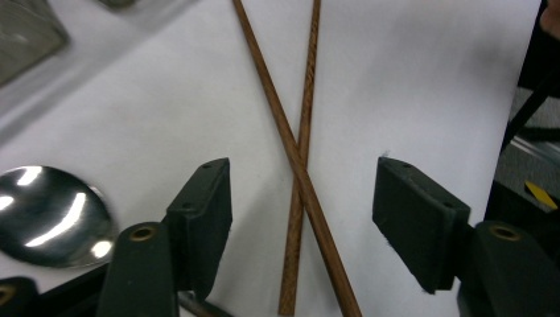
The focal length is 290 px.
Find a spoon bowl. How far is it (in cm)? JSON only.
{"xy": [45, 218], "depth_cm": 11.3}
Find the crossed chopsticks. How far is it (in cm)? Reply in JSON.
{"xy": [300, 164], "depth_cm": 14.8}
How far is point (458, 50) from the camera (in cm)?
20.9
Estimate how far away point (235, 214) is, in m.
0.14
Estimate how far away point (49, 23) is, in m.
0.14
